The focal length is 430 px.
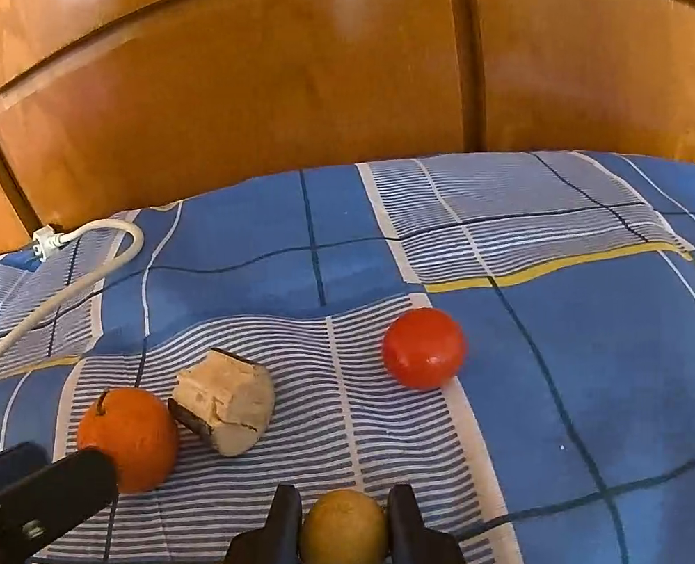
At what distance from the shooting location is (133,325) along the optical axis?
198 mm

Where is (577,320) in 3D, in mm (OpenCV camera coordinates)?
(94, 12, 157)

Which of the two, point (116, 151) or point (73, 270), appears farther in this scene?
point (116, 151)

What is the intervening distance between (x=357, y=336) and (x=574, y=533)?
11.0cm

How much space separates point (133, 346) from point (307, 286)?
9.0 cm

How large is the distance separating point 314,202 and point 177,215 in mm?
99

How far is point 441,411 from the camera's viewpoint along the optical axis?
13.6 centimetres

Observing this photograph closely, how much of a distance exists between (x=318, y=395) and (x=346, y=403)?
0.011 m

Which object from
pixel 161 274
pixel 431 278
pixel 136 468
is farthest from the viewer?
pixel 161 274

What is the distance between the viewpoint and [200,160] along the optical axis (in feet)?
1.021

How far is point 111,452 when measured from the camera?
0.115 m

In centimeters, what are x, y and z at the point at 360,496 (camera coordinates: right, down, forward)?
(0.3, 5.4, 9.8)

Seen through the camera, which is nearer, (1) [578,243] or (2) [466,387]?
(2) [466,387]

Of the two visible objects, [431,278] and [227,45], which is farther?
[227,45]

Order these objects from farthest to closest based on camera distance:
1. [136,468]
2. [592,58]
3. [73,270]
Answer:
[592,58] > [73,270] > [136,468]

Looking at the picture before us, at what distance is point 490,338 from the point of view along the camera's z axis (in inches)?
6.26

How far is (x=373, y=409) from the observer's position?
0.466ft

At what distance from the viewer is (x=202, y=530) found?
0.115 meters

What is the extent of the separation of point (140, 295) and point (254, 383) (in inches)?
4.39

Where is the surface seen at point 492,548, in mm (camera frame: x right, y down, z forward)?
(41, 70, 95)

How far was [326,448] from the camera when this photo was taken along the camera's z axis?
0.434ft

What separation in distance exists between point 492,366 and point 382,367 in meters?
0.041

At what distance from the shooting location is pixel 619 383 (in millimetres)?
130
